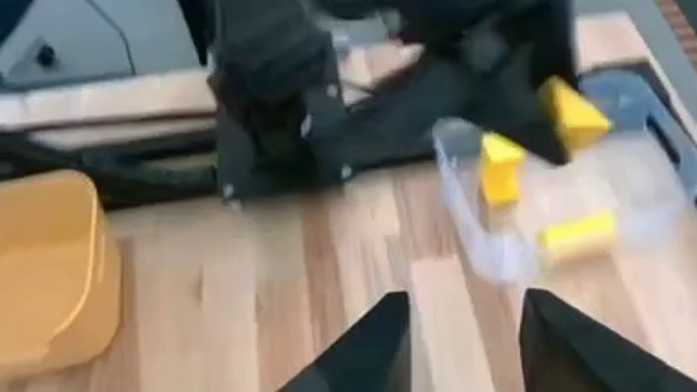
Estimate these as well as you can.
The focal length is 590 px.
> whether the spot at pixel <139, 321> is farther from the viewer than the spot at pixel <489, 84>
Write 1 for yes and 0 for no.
1
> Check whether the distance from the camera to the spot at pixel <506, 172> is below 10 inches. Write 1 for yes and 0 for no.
0
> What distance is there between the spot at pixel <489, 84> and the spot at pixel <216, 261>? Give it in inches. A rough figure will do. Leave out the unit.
14
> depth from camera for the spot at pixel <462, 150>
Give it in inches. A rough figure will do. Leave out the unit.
22
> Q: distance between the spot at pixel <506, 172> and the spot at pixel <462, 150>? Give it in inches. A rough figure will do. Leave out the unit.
3
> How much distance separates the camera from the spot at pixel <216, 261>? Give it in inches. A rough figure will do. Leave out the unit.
21
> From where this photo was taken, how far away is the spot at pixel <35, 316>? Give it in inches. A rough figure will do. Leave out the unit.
20
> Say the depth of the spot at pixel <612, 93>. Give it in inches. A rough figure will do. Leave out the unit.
22
